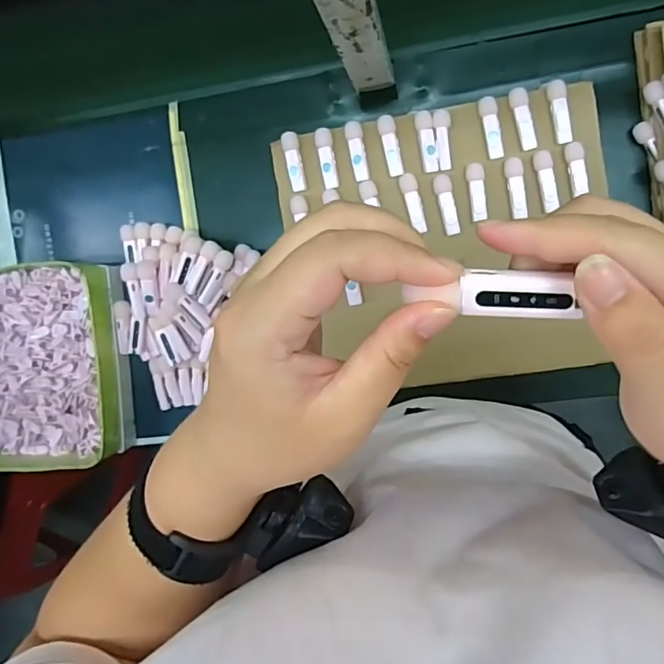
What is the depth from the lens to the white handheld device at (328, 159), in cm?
56.7
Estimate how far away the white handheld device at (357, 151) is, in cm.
56.2
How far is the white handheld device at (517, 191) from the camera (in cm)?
54.3
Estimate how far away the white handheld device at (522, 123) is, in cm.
54.1
